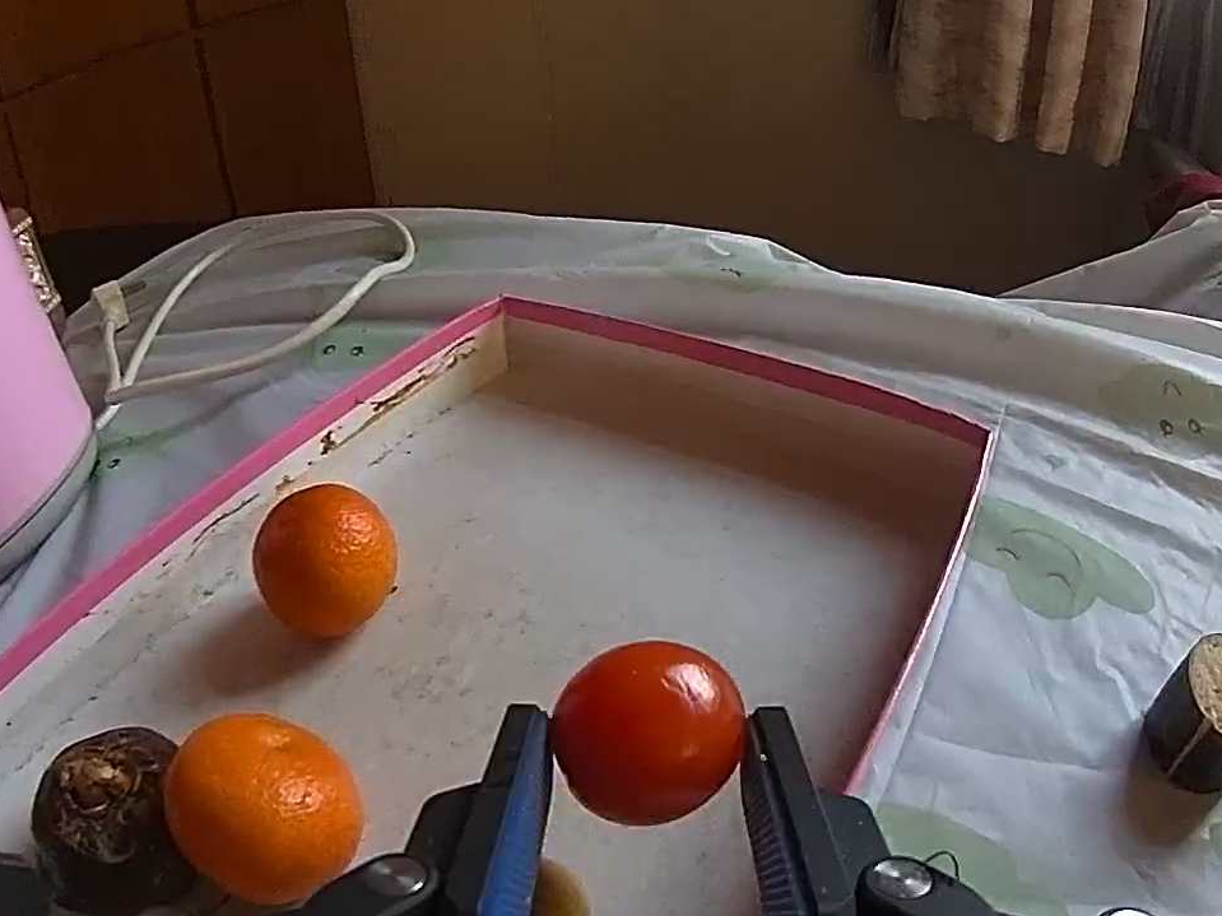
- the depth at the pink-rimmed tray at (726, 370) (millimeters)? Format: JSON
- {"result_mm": 251}
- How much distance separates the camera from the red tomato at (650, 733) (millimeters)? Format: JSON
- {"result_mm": 111}
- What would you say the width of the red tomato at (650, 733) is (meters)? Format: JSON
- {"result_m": 0.030}
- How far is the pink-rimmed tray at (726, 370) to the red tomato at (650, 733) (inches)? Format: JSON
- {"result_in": 6.4}
